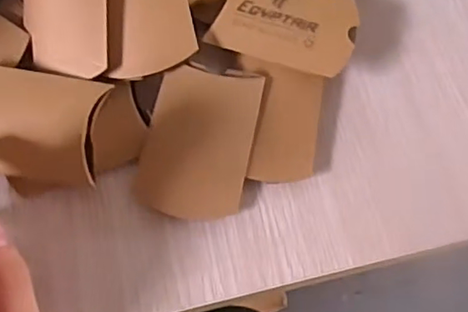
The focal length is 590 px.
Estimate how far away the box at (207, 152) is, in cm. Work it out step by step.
Endpoints: (212, 73), (181, 218)
Real size ≈ 8.1 cm
Size in pixels = √((212 - 181)² + (218 - 73)²) = 148 px
Distance from the camera = focal length · real size / size in pixels = 590 · 8.1 / 148 = 32.3 cm
